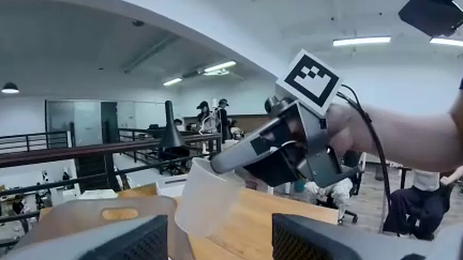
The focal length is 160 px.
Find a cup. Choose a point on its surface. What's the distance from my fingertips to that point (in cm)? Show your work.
Where the fingertips would meet: pixel (229, 212), depth ≈ 11.0 cm
Cup: pixel (209, 195), depth ≈ 17.9 cm
Ahead = object depth − fingertip depth = 17.9 − 11.0 = 6.9 cm
Right of the fingertips ≈ -1.8 cm
Down from the fingertips ≈ 1.2 cm
Straight-line distance = √(ahead² + right² + down²) = √(6.9² + (-1.8)² + 1.2²) = 7.2 cm
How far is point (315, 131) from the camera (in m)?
0.157
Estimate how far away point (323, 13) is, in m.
2.530
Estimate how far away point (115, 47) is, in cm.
400.9
